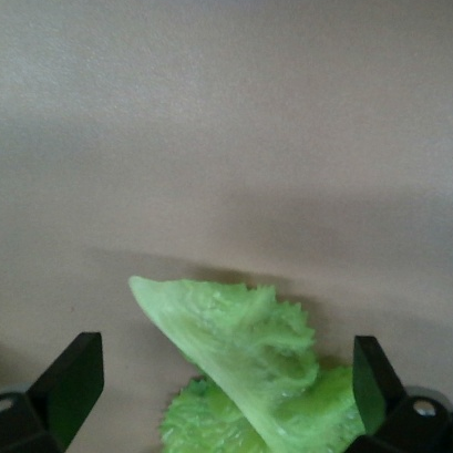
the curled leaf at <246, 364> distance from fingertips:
9mm
